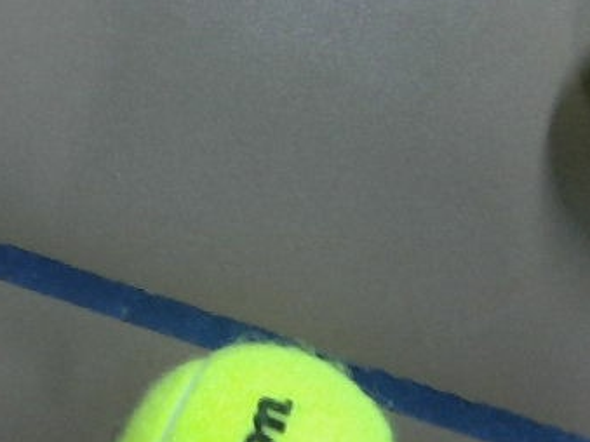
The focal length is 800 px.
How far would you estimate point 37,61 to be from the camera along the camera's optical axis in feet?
0.717

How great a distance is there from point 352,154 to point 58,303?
0.092m

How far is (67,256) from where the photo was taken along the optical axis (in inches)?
8.60

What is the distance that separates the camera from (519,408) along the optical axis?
23.6 cm

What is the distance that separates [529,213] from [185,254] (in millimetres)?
98

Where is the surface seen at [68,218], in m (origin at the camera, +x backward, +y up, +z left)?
(-0.219, 0.001, 0.063)

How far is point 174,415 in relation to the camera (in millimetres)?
175

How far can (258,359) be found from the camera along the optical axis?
0.185 metres

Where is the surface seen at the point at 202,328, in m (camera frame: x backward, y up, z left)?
(-0.224, -0.030, 0.026)

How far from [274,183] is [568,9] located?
0.100 meters

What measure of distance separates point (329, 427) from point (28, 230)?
100 mm

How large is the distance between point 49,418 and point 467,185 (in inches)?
5.24

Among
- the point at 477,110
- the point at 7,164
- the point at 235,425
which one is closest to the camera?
the point at 235,425

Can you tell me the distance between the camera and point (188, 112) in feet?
0.737

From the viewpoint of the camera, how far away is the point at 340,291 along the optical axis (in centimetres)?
23.0

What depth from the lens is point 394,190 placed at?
0.764 feet

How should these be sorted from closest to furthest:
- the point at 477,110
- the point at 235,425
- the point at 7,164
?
1. the point at 235,425
2. the point at 7,164
3. the point at 477,110

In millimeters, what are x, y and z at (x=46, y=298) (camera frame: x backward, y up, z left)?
(-217, -22, 68)

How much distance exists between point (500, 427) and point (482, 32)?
0.365 ft

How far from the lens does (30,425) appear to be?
216 mm

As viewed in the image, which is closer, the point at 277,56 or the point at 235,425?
the point at 235,425

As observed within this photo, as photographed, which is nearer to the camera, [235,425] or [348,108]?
[235,425]
